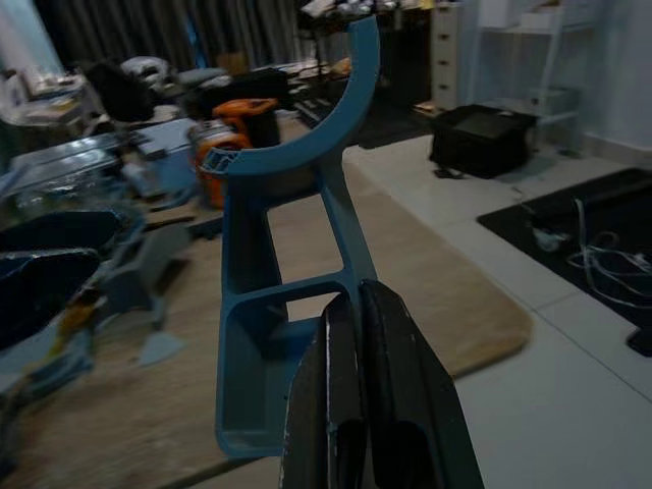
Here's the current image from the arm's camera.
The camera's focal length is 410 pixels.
Out of the point at (273,391) and the point at (375,337), closest to the camera is the point at (375,337).
Comparing how far the point at (390,310) and the point at (502,326) are from the camera, the nearer is the point at (390,310).
Between the point at (358,405) and the point at (105,402), the lens is nearest to the point at (358,405).
Measured from the camera, the point at (439,409) is sixty-nine millimetres away.
